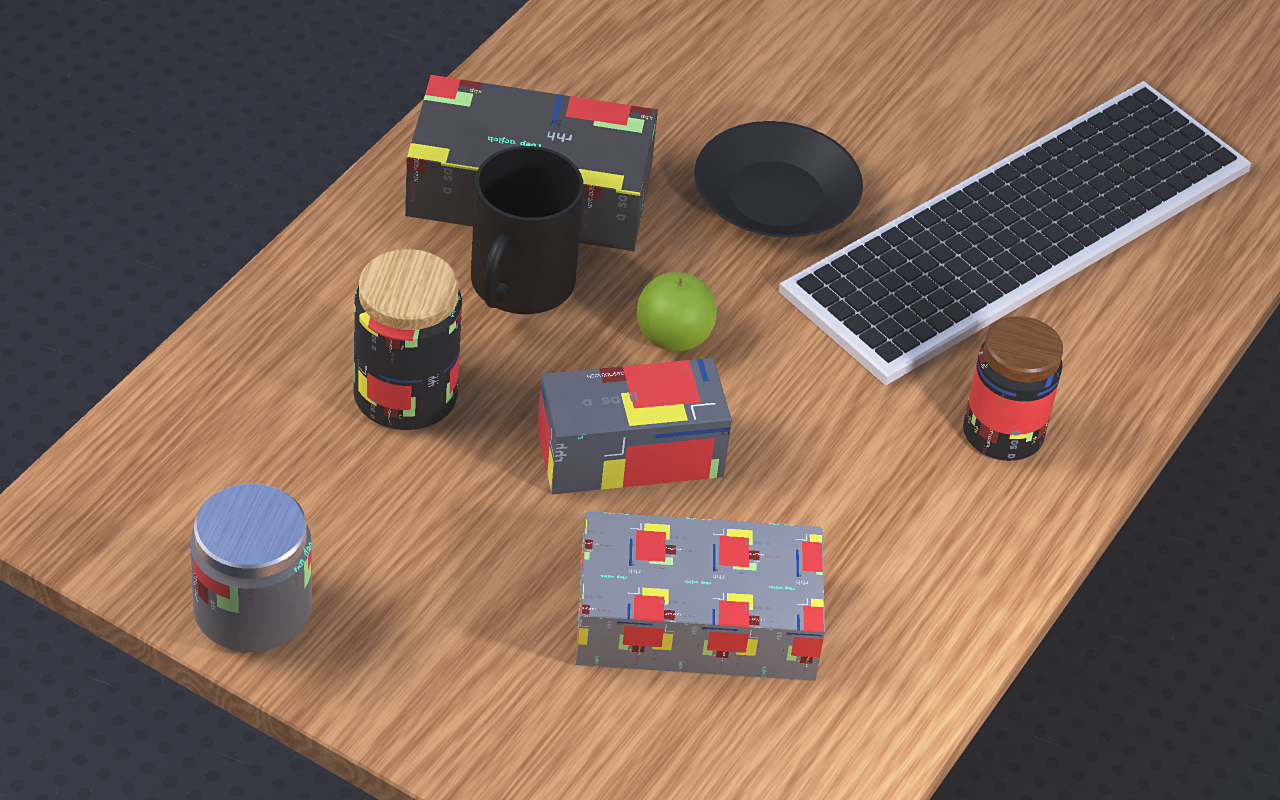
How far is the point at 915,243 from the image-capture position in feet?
8.436

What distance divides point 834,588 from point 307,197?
132.0 cm

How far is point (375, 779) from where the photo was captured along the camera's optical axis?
2191mm

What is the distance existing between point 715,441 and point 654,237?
0.272 metres

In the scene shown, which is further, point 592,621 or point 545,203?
point 545,203

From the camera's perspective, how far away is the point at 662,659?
2.258 m

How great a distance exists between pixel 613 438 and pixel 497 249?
193 millimetres

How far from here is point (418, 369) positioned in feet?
7.722

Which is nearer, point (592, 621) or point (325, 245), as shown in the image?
point (592, 621)

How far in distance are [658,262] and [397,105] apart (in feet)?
3.648

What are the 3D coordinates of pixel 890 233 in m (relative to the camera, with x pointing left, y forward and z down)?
(-0.209, 2.577, -0.139)

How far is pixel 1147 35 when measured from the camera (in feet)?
9.198

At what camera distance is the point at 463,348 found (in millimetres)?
2474

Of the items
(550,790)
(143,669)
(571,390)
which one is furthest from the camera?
(143,669)

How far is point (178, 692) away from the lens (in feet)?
9.862

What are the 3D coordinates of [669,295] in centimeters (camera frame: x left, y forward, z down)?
(-2.3, 245.1, -8.3)

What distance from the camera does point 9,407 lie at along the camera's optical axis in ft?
10.630

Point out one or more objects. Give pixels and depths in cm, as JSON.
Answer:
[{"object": "keyboard", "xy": [1012, 231], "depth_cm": 259.4}]
